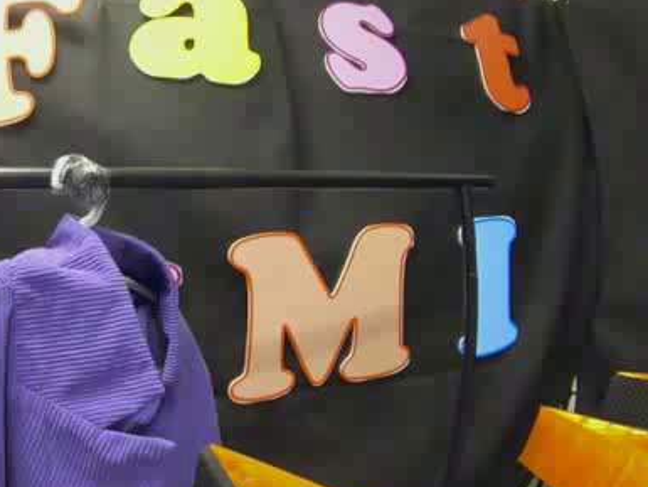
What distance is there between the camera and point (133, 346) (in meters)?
0.270

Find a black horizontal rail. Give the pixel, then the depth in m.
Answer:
(21,177), 0.314 m

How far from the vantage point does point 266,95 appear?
2.808 feet

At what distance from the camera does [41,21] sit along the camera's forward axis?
0.708 metres

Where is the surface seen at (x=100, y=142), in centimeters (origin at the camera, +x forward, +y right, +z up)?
(72.5, -32.3, 17.0)

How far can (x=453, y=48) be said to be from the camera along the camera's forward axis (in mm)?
1069

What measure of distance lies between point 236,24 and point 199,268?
1.576 feet

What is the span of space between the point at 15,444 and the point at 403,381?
729 mm

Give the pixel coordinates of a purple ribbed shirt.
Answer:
(37, 467)

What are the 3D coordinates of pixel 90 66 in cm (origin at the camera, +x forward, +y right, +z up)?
(73.7, -34.7, 31.7)

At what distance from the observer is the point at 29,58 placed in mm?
694

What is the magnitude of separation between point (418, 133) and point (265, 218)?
1.202 ft

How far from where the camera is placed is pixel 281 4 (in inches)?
36.06

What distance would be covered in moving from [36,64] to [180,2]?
11.40 inches

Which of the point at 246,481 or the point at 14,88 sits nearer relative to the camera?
the point at 246,481

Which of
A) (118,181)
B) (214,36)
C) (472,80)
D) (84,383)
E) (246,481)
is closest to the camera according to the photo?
(246,481)

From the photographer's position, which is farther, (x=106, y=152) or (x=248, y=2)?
(x=248, y=2)

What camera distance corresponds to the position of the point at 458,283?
0.942m

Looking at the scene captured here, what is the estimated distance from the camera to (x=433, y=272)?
3.028ft
